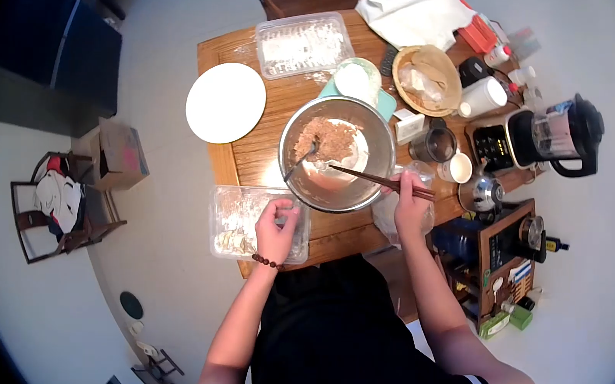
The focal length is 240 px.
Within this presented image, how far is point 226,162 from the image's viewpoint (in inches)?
25.47

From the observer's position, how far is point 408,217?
1.310 ft

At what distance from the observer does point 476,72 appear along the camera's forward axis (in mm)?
549

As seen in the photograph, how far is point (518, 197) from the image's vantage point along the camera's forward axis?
2.179 feet

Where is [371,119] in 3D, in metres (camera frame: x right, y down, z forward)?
(0.153, -0.175, 0.540)

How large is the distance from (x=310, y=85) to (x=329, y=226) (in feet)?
1.36

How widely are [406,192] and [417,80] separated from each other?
0.41 m

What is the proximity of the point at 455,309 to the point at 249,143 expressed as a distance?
64.5cm

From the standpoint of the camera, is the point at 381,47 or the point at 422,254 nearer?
the point at 422,254

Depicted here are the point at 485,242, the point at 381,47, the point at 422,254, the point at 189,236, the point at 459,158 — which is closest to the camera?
the point at 422,254

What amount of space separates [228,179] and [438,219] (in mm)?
655

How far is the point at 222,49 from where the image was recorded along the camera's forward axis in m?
0.62

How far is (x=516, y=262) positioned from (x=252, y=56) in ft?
4.87

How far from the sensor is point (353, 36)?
25.64 inches

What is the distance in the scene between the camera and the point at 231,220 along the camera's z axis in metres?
0.66

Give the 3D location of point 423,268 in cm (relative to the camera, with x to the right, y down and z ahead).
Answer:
(21.0, 14.4, 38.2)

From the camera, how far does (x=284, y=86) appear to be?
644 millimetres

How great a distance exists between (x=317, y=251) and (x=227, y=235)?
0.857ft

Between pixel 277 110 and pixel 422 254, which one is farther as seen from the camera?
pixel 277 110

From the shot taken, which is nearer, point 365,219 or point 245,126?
point 245,126

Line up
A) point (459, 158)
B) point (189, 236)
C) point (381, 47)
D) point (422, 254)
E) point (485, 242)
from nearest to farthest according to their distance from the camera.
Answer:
point (422, 254)
point (459, 158)
point (381, 47)
point (485, 242)
point (189, 236)

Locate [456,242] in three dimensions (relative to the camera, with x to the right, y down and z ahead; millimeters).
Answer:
(883, 320, 1194)

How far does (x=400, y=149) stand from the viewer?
0.66 metres
